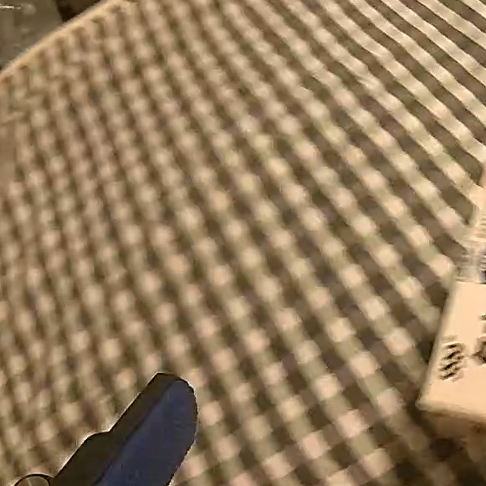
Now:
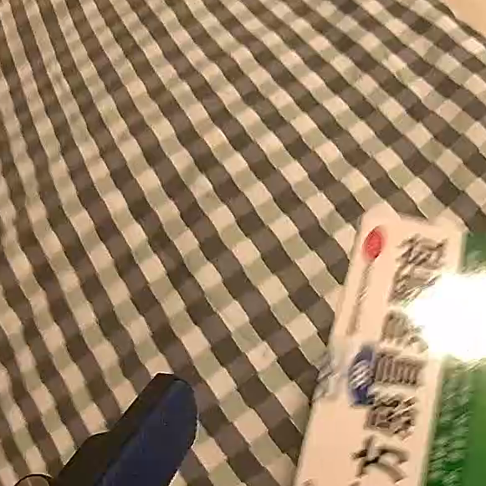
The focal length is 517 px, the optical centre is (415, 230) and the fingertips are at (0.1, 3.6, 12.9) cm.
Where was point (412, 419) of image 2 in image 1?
out of view
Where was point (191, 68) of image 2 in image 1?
[335, 61]
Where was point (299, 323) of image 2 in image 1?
[439, 261]
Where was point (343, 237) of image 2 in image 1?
[474, 195]
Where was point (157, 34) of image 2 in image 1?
[300, 33]
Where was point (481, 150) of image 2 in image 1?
out of view
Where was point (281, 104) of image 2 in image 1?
[416, 91]
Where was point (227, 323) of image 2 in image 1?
[379, 261]
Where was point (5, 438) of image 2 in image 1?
[164, 363]
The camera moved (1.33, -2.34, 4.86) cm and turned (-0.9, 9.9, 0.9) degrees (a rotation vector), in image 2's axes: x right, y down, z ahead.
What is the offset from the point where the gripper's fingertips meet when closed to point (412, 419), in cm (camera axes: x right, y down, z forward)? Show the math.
In image 1: out of view, so can't triangulate
Depth by eye: about 10.4 cm
Right of the camera: about 0.0 cm
Down from the camera: about 4.0 cm
From the fingertips = (right, down, depth) - fingertips = (0.0, 4.0, 10.4) - (0.1, 3.6, 12.9) = (-0.1, 0.4, -2.5) cm
Between the fingers? maybe
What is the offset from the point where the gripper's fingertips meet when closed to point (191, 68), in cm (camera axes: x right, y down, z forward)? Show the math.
In image 1: (335, 61)
Lens distortion: too large to triangulate
Depth by eye: about 23.8 cm
Right of the camera: about -11.4 cm
Down from the camera: about -8.3 cm
From the fingertips = (right, down, depth) - fingertips = (-11.4, -8.3, 23.8) - (0.1, 3.6, 12.9) = (-11.5, -11.9, 10.9) cm
Between the fingers? no
